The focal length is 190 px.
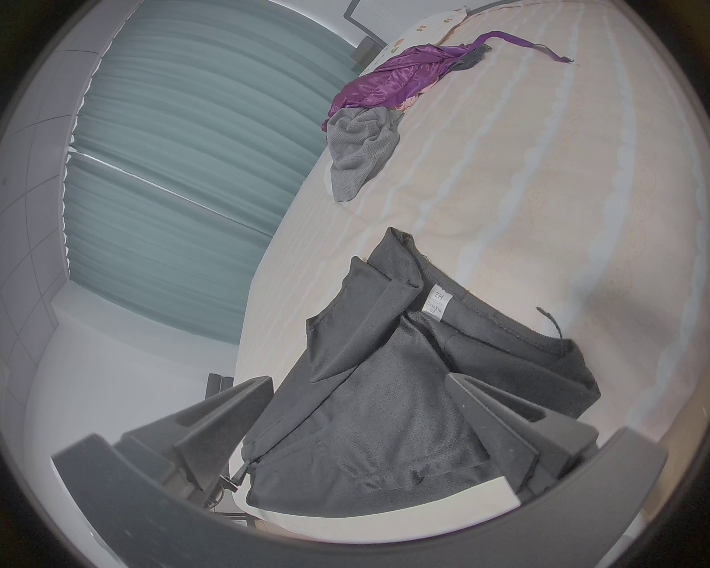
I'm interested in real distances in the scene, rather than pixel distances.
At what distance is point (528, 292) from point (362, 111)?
434 millimetres

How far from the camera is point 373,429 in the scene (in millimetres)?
133

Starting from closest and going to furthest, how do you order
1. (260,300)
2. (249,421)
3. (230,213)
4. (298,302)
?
(249,421) < (298,302) < (260,300) < (230,213)

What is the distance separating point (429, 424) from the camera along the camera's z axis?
0.340ft

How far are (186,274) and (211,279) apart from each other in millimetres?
283

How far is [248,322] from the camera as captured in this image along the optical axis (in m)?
0.93

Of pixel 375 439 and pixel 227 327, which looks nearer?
pixel 375 439

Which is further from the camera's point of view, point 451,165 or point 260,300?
point 260,300

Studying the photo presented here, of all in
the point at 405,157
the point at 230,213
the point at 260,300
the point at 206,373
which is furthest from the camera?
the point at 206,373

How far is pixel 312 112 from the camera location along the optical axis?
1.12 m

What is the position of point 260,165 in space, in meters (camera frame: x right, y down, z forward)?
(-0.718, -0.902, 1.241)

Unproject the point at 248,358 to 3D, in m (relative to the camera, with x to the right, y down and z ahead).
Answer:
(-0.411, 0.293, 0.658)

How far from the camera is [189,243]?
1403mm

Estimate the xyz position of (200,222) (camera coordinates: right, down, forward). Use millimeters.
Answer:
(-1331, -526, 1334)

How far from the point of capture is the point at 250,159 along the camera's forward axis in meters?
1.19

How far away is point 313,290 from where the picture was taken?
34.7 centimetres

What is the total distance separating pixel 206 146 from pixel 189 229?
72.8 centimetres

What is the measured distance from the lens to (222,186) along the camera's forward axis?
48.46 inches

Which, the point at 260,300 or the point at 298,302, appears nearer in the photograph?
the point at 298,302

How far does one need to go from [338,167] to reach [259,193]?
135.0 centimetres

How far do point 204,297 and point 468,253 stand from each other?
240.3 cm

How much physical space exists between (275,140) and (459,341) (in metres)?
1.66

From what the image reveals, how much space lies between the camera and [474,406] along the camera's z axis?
2.42 inches
